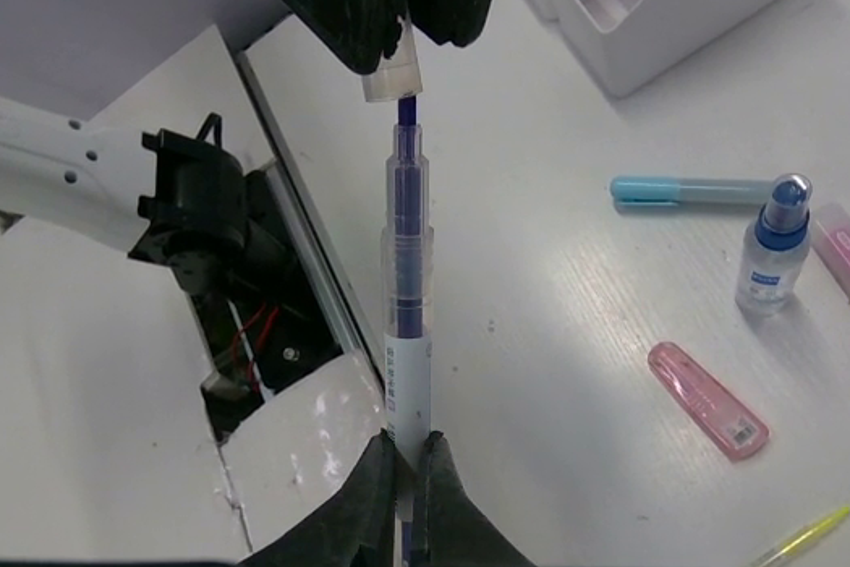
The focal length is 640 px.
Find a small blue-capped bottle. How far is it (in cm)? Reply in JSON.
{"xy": [774, 253], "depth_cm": 31.6}
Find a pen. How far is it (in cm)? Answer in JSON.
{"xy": [811, 535], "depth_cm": 35.5}
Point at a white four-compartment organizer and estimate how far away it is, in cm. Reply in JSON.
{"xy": [632, 33], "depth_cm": 40.3}
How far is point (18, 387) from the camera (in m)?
0.620
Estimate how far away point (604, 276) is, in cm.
43.5
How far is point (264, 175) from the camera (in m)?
0.564
